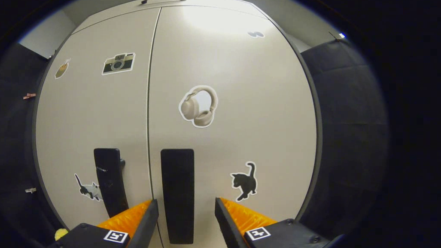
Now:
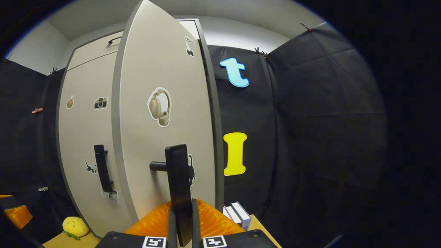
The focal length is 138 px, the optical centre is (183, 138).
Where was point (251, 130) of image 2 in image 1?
hidden
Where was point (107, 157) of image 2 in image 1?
[120, 166]
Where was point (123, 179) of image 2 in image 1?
moved
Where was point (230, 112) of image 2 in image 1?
hidden
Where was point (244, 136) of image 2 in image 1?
hidden
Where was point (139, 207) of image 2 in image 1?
moved
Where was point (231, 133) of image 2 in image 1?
hidden
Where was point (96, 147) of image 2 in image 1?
[101, 149]
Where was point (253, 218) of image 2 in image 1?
hidden
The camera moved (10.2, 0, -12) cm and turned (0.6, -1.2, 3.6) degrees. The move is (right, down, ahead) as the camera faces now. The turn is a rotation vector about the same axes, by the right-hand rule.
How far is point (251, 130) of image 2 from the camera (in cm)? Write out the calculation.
Same point in image 1: hidden, so can't triangulate
Estimated depth ≈ 82.2 cm
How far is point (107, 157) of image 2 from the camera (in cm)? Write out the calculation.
Same point in image 1: (120, 166)
Lens distortion: too large to triangulate
Estimated depth ≈ 29.3 cm
